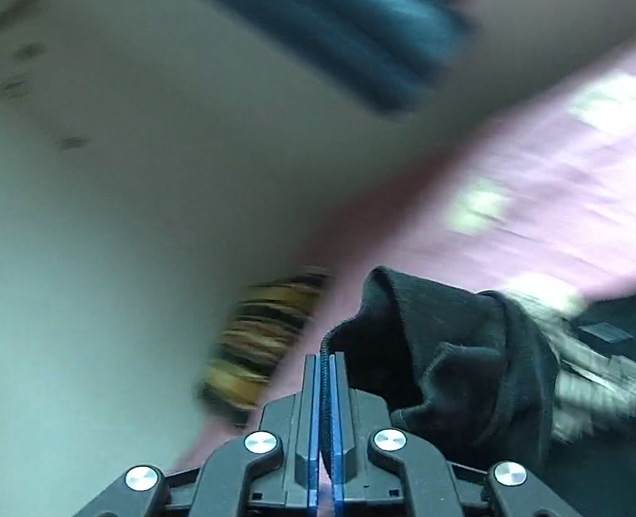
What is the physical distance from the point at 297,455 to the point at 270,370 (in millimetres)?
742

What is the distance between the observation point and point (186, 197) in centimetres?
111.1

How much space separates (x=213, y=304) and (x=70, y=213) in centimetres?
52.0

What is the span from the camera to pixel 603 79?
1.258ft

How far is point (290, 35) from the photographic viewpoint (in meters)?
0.605

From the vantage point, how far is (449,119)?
0.753 metres

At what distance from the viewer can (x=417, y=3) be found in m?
0.539

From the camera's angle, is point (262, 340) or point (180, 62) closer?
point (262, 340)

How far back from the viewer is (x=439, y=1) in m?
0.546

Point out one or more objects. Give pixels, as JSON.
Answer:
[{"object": "black garment", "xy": [447, 368]}]

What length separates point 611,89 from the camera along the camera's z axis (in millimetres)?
357

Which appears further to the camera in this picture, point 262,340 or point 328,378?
point 262,340

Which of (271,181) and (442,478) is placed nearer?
(442,478)

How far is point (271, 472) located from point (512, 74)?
2.450ft

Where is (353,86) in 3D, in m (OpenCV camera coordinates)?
(0.061, -0.304, 0.629)

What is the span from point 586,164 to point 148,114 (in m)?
1.172

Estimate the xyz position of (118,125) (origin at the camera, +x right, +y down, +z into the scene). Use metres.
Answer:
(-0.625, -0.417, 1.036)

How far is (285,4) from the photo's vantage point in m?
0.566
